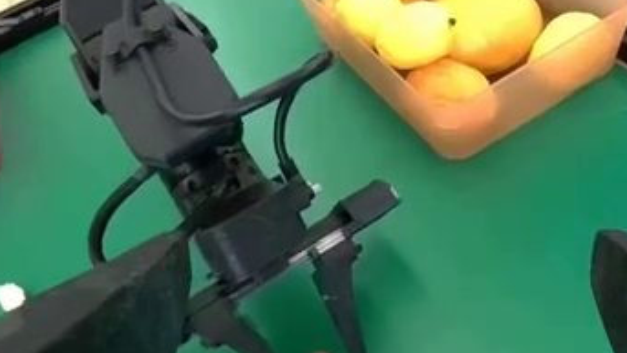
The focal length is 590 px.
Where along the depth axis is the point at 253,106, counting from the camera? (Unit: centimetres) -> 31.0
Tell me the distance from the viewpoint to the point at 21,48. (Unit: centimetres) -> 77.3
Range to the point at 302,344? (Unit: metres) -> 0.393
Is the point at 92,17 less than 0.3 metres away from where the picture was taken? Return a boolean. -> false
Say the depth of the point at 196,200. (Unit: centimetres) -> 35.6
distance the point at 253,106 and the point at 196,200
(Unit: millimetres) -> 78
